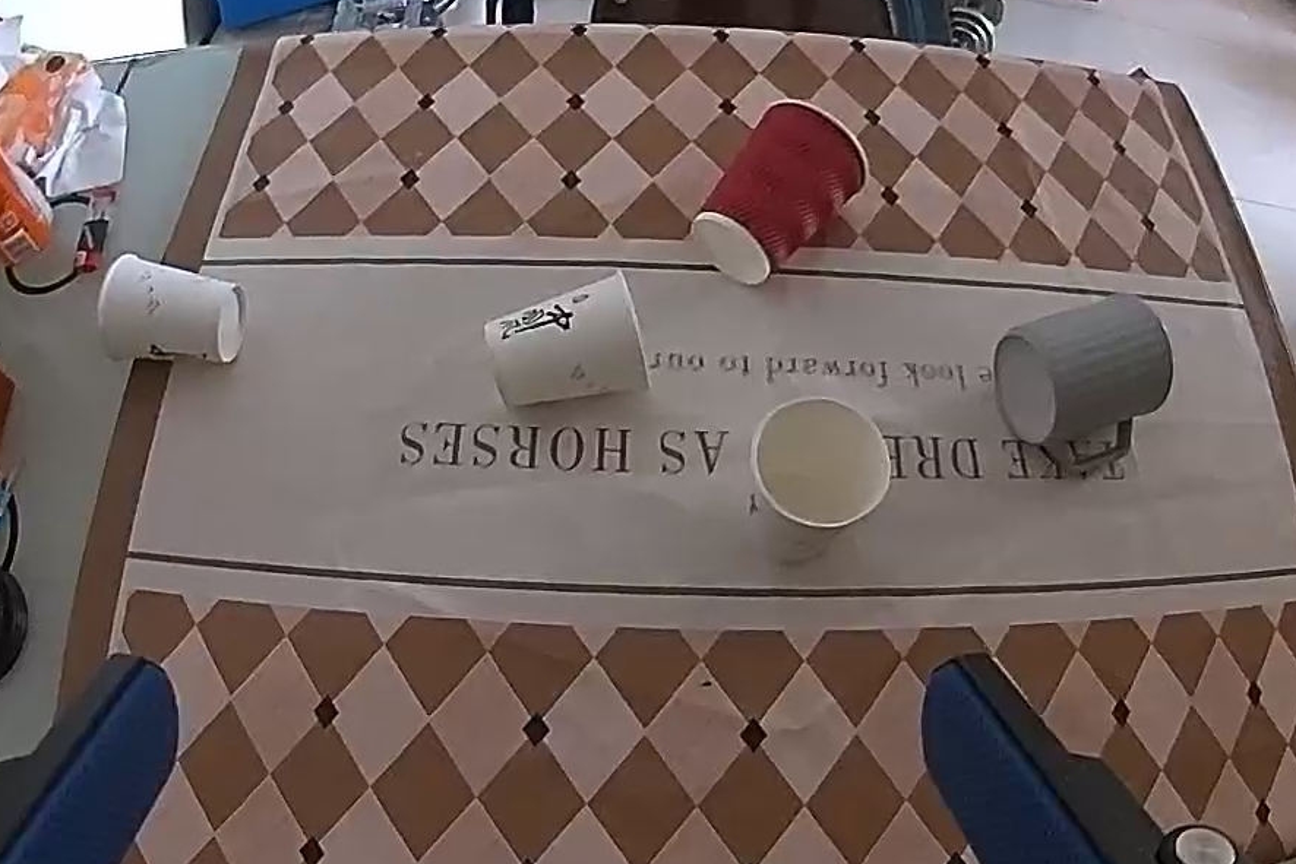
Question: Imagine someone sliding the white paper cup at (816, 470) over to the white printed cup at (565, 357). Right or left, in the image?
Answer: left

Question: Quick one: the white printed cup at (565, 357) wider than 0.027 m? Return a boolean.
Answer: true

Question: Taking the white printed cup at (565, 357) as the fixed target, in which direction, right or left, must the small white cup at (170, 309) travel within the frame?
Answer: right

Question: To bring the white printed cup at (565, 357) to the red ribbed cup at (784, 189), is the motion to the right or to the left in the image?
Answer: right

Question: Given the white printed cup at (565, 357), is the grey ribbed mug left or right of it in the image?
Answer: right

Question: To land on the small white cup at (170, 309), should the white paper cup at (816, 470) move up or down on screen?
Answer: up

